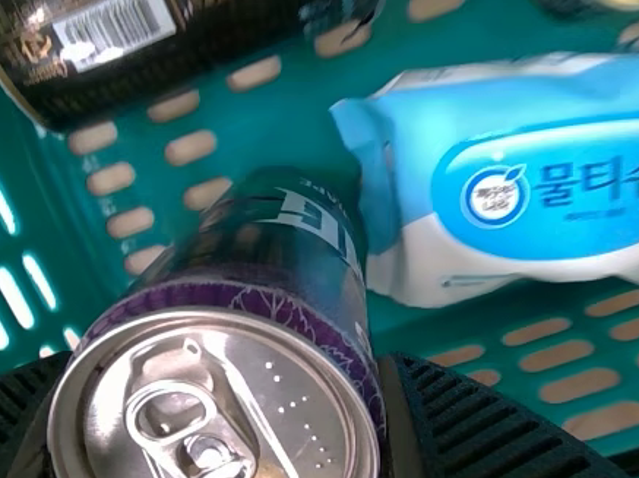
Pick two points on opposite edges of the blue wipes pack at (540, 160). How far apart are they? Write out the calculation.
Real size ~ 7.1 cm
Opposite edges: (534, 59), (548, 279)
Size in pixels = sqrt((548 - 534)**2 + (279 - 59)**2) = 220 px
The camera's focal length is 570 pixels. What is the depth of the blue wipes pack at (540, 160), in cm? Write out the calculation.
Depth = focal length * real size / size in pixels = 570 * 7.1 / 220 = 18.4 cm
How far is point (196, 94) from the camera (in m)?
0.228
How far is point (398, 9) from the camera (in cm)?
21.4
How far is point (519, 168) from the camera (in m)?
0.180
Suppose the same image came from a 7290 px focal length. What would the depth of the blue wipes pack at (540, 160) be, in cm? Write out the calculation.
Depth = focal length * real size / size in pixels = 7290 * 7.1 / 220 = 235.3 cm
